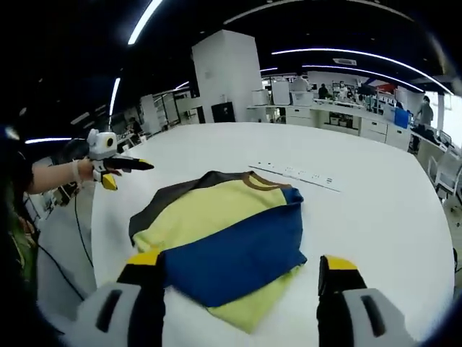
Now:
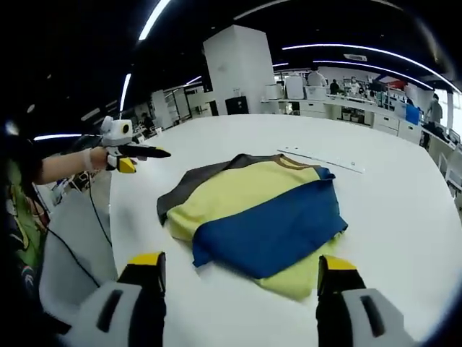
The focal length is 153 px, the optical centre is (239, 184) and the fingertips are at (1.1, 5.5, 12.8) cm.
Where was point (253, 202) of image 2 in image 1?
[214, 229]
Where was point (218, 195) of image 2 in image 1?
[181, 219]
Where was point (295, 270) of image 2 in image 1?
[245, 302]
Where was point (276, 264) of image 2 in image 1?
[227, 294]
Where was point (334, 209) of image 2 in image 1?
[296, 238]
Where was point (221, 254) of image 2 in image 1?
[177, 282]
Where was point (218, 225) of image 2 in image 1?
[178, 252]
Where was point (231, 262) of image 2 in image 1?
[186, 291]
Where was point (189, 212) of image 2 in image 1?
[152, 237]
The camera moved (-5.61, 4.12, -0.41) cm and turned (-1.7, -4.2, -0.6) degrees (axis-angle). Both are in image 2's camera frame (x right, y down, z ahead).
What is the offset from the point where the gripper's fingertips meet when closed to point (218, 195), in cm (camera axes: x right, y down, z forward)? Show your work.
In image 1: (181, 219)
Lens distortion: too large to triangulate
Estimated depth ≈ 33.0 cm
Right of the camera = (x − centre x) × depth / focal length = (218 − 239) × 33.0 / 153 = -4.5 cm
Down from the camera = (y − centre y) × depth / focal length = (195 − 184) × 33.0 / 153 = 2.4 cm
From the fingertips = (right, down, depth) − fingertips = (-4.5, 2.4, 33.0) − (1.1, 5.5, 12.8) = (-5.6, -3.1, 20.2) cm
Would closing now pinch that exact spot? no
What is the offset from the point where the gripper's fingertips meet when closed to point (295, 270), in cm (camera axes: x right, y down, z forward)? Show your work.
In image 1: (245, 302)
Lens distortion: too large to triangulate
Estimated depth ≈ 17.0 cm
Right of the camera ≈ 7.4 cm
Down from the camera ≈ 11.5 cm
From the fingertips = (right, down, depth) − fingertips = (7.4, 11.5, 17.0) − (1.1, 5.5, 12.8) = (6.3, 6.0, 4.2) cm
Would closing now pinch that exact spot? no
